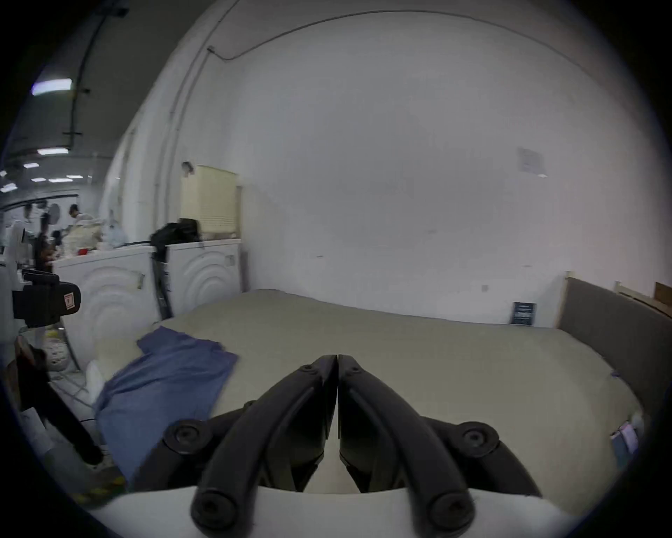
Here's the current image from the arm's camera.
Input: Depth of the surface at (x=294, y=233) from the viewer, in cm?
Output: approx. 124.9 cm
Input: Depth of the surface at (x=323, y=201) from the viewer, in cm?
Output: approx. 115.0 cm
Input: Depth of the surface at (x=406, y=160) from the viewer, in cm?
Output: approx. 94.9 cm
Input: Depth of the surface at (x=496, y=233) from the viewer, in cm?
Output: approx. 83.5 cm
Input: Depth of the surface at (x=394, y=350) from the viewer, in cm?
Output: approx. 65.2 cm
